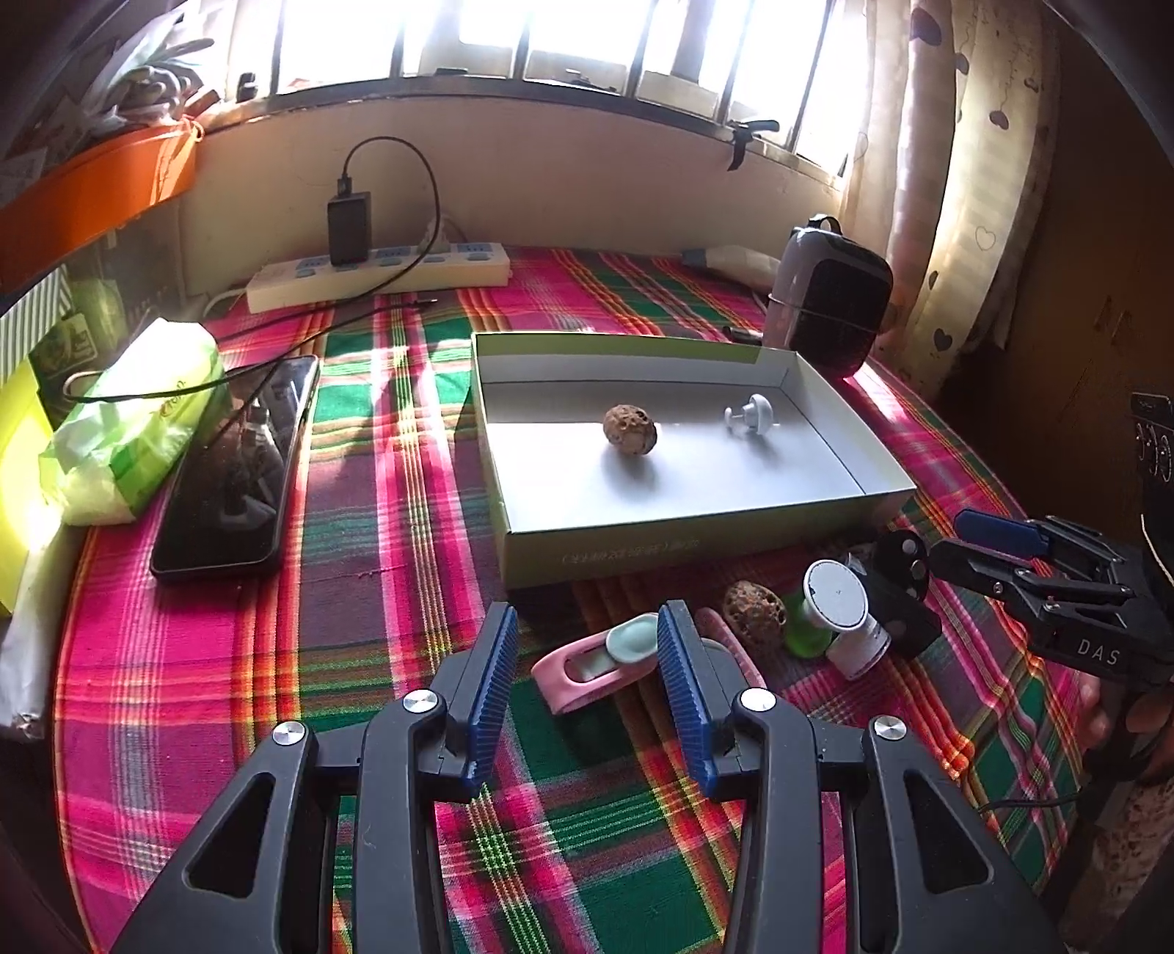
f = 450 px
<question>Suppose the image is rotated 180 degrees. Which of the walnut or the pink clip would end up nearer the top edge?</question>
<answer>the pink clip</answer>
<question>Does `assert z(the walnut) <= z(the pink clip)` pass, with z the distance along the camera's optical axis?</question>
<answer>no</answer>
